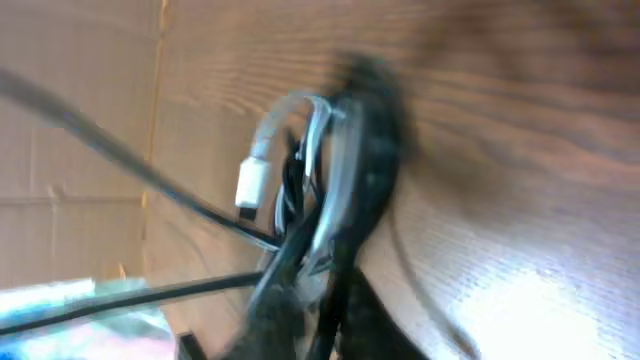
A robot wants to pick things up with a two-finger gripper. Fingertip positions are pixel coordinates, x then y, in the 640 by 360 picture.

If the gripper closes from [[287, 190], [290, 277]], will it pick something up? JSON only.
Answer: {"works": false, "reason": "slips"}

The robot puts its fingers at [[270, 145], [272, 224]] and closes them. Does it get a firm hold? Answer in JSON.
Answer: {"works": true}

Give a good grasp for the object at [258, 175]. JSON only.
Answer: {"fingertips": [[272, 218], [273, 149]]}

